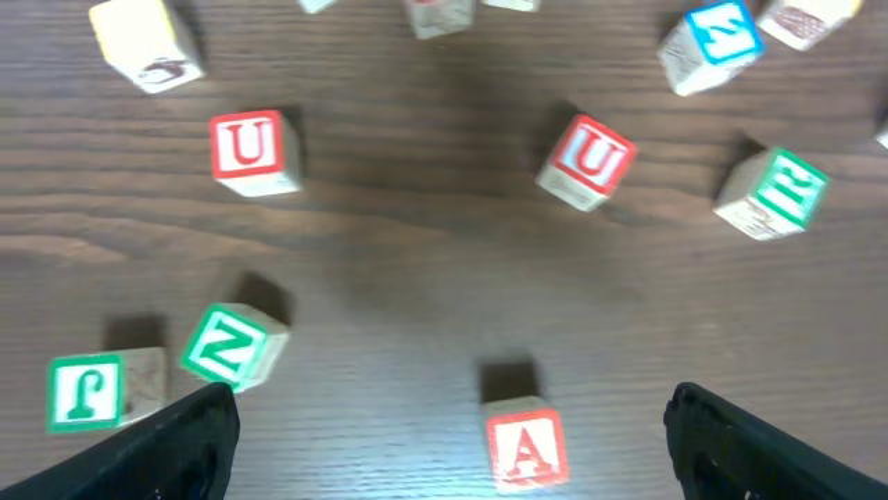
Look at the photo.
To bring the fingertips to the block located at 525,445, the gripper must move 3.3 cm right, 8.3 cm down and 6.2 cm forward.
